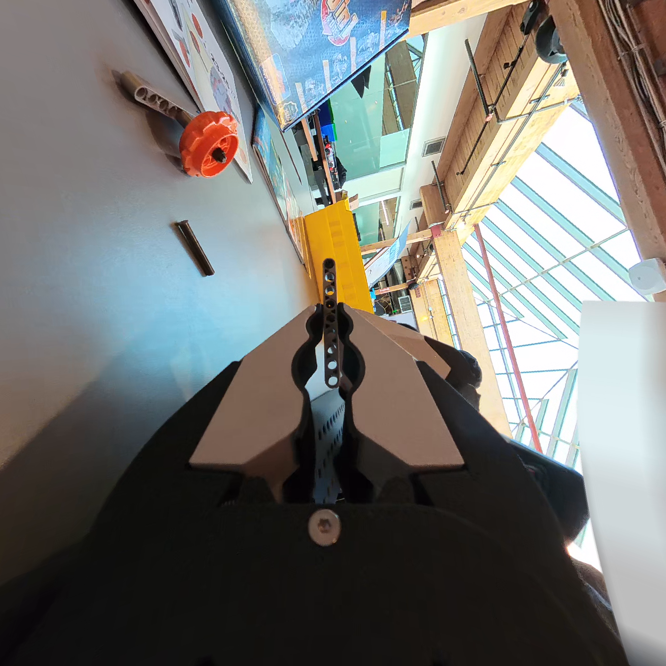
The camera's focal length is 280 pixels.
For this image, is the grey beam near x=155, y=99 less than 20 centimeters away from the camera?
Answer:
Yes
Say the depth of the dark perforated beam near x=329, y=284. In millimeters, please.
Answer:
156 millimeters
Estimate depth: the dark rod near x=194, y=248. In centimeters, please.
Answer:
15 centimeters
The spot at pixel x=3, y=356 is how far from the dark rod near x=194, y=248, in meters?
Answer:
0.10 meters
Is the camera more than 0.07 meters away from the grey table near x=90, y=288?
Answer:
Yes
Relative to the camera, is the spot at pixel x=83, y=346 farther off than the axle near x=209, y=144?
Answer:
No
